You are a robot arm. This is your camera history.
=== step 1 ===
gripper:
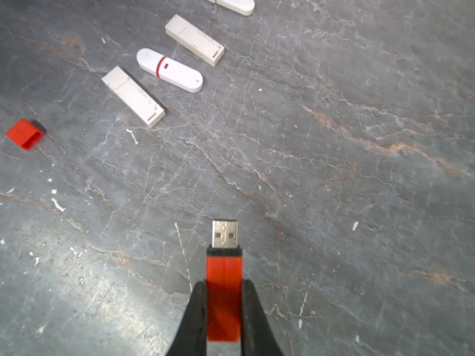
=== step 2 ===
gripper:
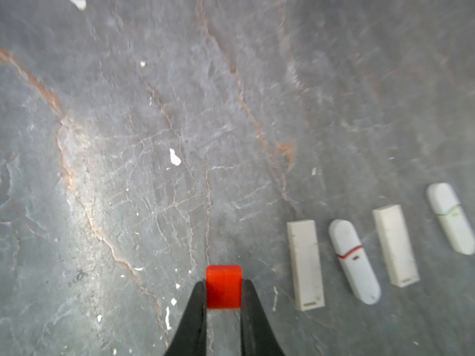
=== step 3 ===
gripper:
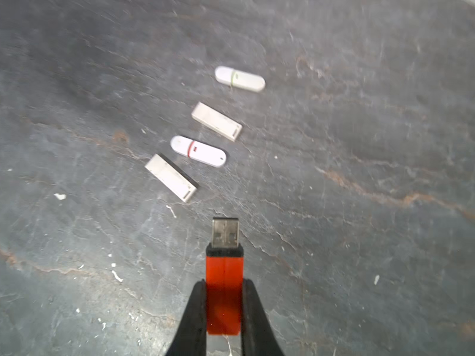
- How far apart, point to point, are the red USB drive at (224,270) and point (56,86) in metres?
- 0.289 metres
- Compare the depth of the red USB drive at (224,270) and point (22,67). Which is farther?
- point (22,67)
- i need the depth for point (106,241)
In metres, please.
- 0.186 metres
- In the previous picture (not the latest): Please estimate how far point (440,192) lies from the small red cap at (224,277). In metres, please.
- 0.195 metres
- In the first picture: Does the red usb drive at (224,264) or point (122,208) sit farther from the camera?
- point (122,208)
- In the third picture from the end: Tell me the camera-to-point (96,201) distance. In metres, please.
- 0.148 metres
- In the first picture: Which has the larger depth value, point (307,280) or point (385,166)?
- point (385,166)
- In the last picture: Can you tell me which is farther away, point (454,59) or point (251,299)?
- point (454,59)
